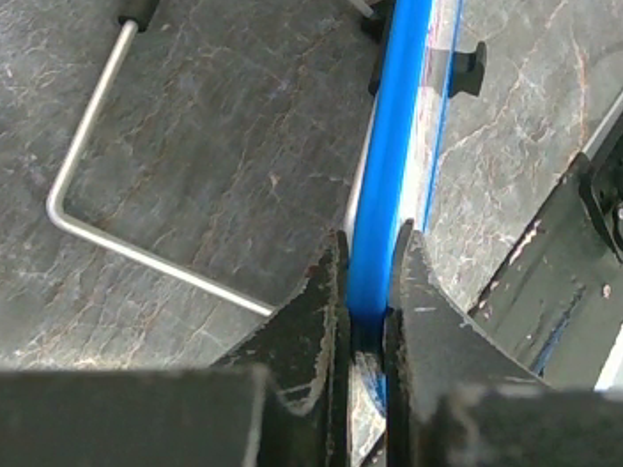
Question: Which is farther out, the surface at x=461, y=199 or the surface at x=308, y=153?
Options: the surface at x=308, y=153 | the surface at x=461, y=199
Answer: the surface at x=461, y=199

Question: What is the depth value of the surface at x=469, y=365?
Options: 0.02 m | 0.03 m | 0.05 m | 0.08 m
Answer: 0.08 m

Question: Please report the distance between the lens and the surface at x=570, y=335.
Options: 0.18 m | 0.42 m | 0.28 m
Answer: 0.42 m

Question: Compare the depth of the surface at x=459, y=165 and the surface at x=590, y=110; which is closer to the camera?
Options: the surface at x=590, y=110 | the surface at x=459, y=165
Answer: the surface at x=459, y=165

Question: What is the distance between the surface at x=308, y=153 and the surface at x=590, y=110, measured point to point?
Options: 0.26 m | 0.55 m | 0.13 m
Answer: 0.26 m

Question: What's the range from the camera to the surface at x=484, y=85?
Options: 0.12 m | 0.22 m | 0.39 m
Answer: 0.39 m

